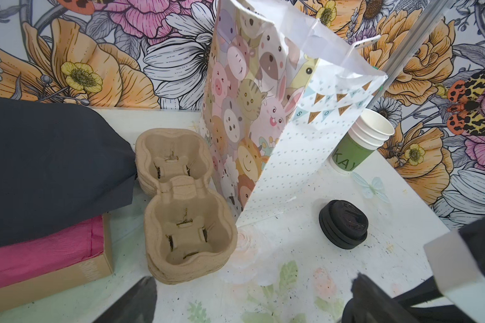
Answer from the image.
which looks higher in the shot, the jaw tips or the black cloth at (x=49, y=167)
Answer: The black cloth at (x=49, y=167).
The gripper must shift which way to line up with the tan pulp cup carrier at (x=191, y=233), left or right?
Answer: Left.
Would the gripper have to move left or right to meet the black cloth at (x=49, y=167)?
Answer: Left.
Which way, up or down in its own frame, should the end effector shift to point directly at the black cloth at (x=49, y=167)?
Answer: Down.
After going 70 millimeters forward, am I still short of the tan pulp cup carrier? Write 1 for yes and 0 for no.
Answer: 1
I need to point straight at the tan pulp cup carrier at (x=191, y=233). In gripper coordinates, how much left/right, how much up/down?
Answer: 87 millimeters to the left and 120 millimeters down.
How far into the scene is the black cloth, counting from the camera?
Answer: 268 millimeters.
